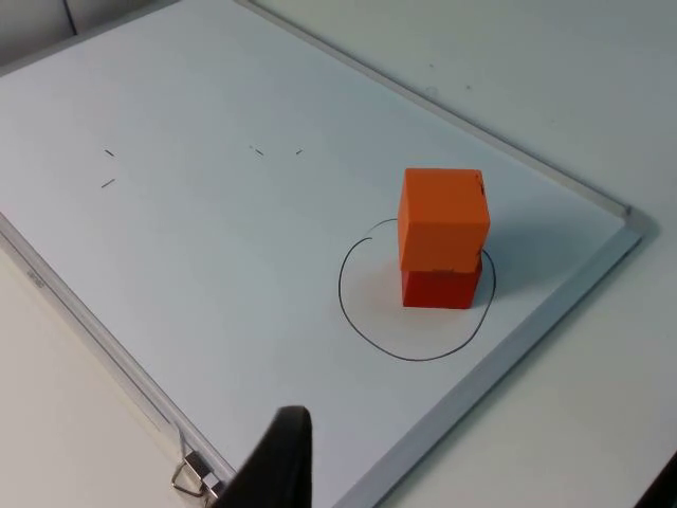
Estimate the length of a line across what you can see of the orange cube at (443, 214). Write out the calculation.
Real size ~ 6.7 cm
Edges: (442, 269), (445, 169)
Size in pixels = sqrt((445 - 442)**2 + (269 - 169)**2) = 100 px
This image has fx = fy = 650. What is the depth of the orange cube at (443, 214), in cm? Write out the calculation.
Distance from the camera = focal length * real size / size in pixels = 650 * 6.7 / 100 = 43.5 cm
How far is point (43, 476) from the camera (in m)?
0.401
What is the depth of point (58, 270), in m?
0.501
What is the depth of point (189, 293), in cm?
48.7
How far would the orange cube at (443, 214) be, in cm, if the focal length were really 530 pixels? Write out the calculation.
Distance from the camera = focal length * real size / size in pixels = 530 * 6.7 / 100 = 35.5 cm
